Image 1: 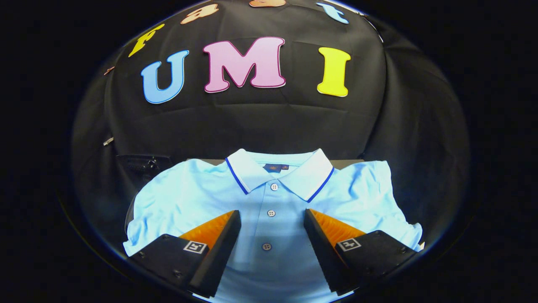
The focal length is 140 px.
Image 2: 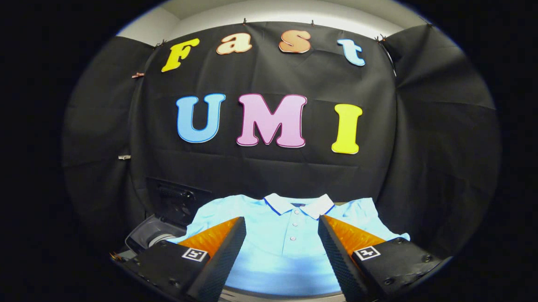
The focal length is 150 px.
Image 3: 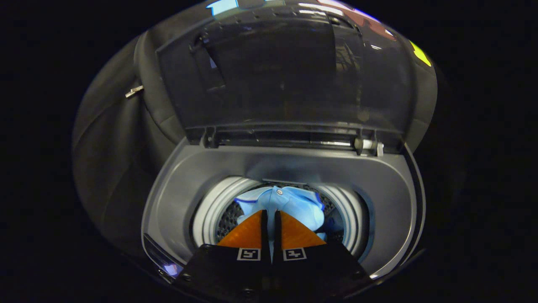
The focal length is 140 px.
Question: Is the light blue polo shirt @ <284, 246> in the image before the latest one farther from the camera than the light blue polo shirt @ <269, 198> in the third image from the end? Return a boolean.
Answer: True

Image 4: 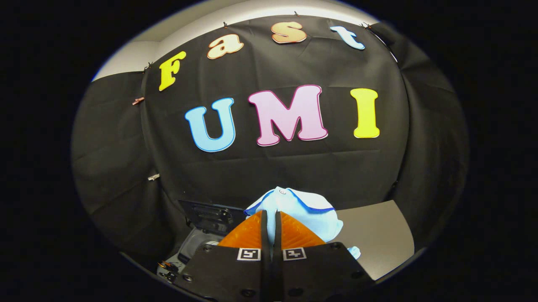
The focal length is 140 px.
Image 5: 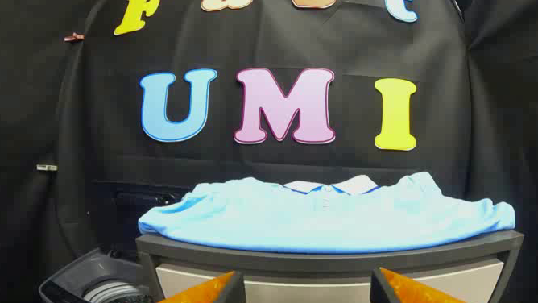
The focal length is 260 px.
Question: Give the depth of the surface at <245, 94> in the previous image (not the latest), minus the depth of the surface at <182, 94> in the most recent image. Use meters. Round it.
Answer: -0.35 metres.

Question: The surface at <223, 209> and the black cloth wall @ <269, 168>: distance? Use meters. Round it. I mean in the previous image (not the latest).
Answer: 0.39 metres.

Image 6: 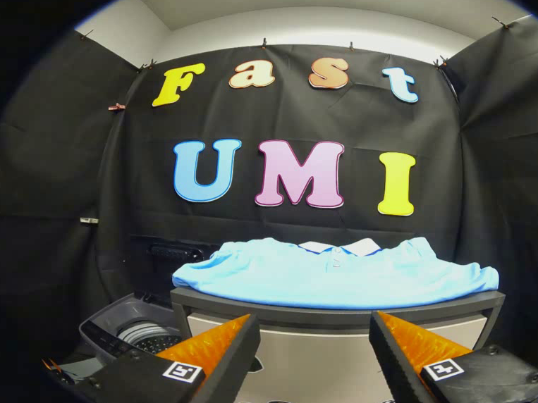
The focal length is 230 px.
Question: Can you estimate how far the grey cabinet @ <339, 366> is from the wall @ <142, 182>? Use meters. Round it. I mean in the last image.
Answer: 1.15 metres.

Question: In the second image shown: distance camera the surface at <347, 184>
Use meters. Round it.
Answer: 0.76 metres.

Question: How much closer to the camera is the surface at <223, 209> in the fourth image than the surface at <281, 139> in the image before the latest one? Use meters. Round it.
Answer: 0.50 metres.

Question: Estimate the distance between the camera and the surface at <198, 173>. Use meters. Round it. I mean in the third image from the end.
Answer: 0.82 metres.

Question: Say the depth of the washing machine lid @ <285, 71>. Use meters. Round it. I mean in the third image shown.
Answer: 0.12 metres.

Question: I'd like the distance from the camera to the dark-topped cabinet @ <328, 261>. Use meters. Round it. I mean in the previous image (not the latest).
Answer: 0.19 metres.

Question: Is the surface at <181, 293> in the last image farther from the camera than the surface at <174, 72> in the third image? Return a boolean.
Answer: True

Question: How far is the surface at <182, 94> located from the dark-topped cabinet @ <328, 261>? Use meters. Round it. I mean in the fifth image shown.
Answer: 0.94 metres.

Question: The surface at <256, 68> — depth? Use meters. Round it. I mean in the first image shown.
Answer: 0.46 metres.

